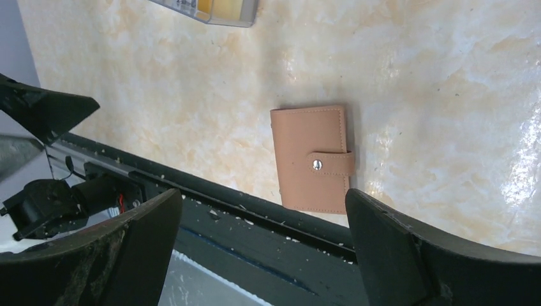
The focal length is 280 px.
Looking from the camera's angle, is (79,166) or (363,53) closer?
(363,53)

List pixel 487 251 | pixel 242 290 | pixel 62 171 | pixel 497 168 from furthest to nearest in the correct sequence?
pixel 62 171, pixel 242 290, pixel 497 168, pixel 487 251

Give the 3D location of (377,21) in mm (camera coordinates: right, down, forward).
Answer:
(84, -106, 216)

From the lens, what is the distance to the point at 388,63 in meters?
0.221

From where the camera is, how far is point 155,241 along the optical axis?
11.3cm

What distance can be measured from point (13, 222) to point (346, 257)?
46.9 cm

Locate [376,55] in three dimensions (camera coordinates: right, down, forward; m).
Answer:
(0.086, -0.081, 0.224)

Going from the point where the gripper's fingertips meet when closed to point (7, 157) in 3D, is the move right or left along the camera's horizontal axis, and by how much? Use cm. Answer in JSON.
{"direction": "left", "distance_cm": 17.4}

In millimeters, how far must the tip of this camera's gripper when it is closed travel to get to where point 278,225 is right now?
207

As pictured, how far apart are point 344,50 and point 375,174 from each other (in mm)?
114

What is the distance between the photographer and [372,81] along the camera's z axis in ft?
0.758

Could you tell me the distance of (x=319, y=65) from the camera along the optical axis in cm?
25.1

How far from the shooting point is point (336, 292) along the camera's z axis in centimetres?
31.0

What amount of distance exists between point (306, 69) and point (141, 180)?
13.89 inches

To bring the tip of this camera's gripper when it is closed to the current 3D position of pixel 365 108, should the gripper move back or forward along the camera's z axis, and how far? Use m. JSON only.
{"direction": "forward", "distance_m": 0.092}

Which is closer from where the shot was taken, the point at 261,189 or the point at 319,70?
the point at 319,70

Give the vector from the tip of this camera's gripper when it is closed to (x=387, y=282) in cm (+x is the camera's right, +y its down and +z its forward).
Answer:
(4.6, 2.6, -5.1)

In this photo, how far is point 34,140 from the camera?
7.42 inches

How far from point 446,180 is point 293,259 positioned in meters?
0.192

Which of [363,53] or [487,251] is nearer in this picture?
[487,251]

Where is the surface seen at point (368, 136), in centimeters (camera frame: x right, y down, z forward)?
(8.7, -1.6, 24.6)

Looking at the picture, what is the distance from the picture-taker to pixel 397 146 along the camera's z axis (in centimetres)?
23.5

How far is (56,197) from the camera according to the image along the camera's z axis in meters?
0.426

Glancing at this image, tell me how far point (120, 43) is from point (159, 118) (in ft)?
0.416

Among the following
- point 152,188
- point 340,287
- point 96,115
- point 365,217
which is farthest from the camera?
point 96,115

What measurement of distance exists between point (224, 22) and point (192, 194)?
0.254 meters

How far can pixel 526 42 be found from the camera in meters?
0.175
